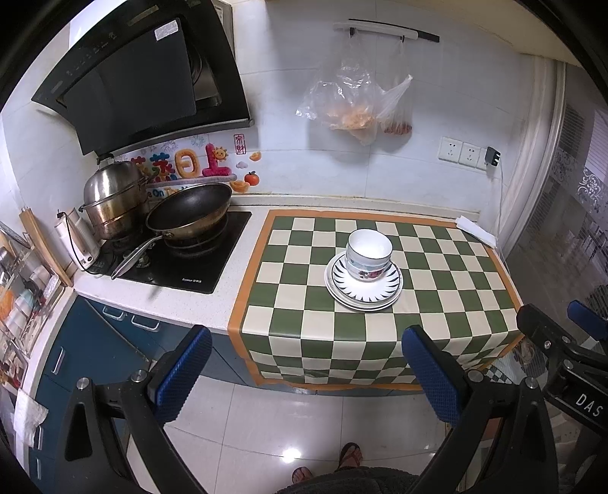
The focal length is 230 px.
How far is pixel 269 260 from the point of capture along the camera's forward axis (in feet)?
2.246

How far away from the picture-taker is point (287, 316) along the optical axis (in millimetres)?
547

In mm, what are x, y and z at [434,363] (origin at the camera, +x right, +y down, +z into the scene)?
(52, 42, 77)

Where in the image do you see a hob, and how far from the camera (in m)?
(182, 262), 0.681 m

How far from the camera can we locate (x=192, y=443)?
81.2 cm

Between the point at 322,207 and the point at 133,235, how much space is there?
2.517 feet

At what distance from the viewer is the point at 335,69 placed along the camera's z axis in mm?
456

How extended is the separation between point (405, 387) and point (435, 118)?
37.63 inches

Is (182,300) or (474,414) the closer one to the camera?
(474,414)

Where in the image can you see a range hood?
[144, 76]

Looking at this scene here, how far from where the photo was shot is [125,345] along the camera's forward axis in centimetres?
91.2

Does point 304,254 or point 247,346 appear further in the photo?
point 304,254

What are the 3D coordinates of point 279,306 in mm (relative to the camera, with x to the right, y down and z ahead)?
(-66, 118, 569)

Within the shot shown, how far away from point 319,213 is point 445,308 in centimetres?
55.5

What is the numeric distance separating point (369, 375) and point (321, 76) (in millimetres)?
864

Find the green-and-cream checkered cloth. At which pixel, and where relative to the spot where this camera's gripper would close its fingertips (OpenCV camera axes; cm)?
[437, 274], offset (40.1, 1.3, 49.8)

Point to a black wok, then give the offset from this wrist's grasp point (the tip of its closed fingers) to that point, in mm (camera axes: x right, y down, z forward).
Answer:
(190, 209), offset (-427, -216, 643)

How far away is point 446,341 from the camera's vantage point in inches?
18.79

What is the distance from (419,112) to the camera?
594mm

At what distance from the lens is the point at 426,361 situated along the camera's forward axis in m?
0.084

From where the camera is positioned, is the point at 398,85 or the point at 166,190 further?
the point at 166,190

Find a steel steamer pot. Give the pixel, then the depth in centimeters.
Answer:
(114,201), 60.1 centimeters
